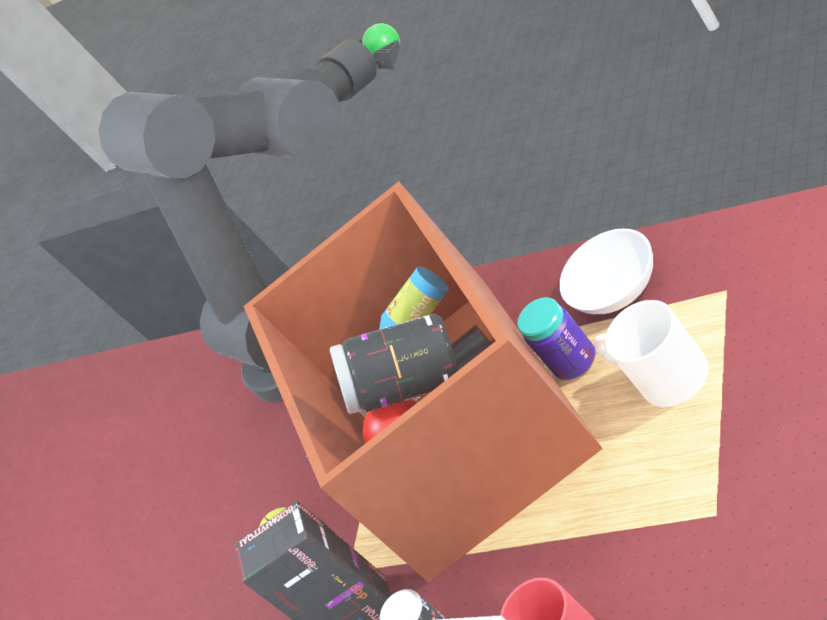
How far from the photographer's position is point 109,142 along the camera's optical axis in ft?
6.027

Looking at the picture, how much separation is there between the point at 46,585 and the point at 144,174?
65.6cm

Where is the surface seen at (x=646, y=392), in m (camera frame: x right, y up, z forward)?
(0.267, -0.094, 1.589)

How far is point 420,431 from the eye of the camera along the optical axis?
4.956 feet

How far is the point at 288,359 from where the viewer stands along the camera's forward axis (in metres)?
1.758

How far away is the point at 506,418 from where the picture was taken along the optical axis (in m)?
1.541

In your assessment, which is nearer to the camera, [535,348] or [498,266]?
[535,348]

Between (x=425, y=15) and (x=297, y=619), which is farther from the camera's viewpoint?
(x=425, y=15)

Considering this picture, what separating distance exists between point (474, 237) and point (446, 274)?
52.64 inches

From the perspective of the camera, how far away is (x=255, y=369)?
2.035 meters

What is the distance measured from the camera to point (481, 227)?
320.7 cm

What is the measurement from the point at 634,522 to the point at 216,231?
2.328 feet

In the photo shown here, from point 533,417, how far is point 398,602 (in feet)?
0.845

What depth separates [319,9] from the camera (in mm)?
4345

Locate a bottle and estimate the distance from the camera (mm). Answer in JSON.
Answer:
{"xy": [415, 298], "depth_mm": 1704}

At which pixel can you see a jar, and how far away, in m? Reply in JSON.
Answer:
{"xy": [394, 363], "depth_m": 1.545}

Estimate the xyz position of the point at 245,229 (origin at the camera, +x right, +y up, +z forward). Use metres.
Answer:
(-0.362, 0.174, 2.996)

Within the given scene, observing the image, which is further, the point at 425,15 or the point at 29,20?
the point at 29,20

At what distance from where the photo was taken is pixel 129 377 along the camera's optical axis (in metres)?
2.281
